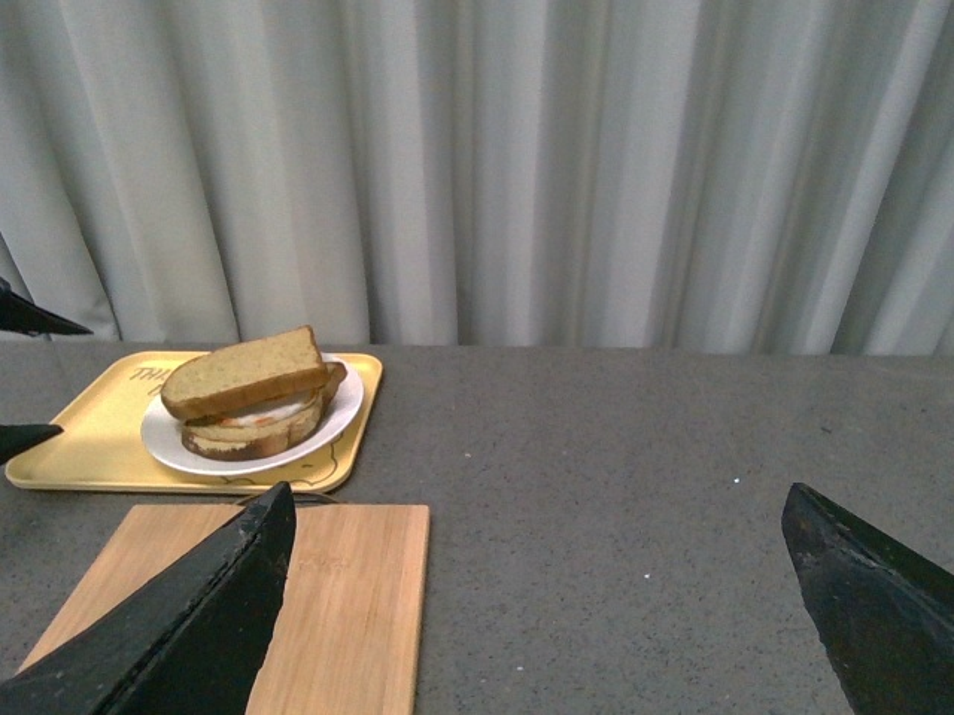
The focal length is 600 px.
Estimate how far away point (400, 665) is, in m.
0.349
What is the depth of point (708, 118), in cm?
63.1
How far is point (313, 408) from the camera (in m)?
0.525
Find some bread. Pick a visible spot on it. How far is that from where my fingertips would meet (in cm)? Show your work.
Where the fingertips would meet: at (524, 498), depth ≈ 10.0 cm
Bread: at (240, 376), depth ≈ 51.9 cm
Forward = object depth − fingertip depth = 51.9 − 10.0 = 41.9 cm
Right of the fingertips ≈ -21.6 cm
Down from the fingertips ≈ -1.3 cm
Total distance = √(forward² + right² + down²) = √(41.9² + (-21.6)² + (-1.3)²) = 47.2 cm
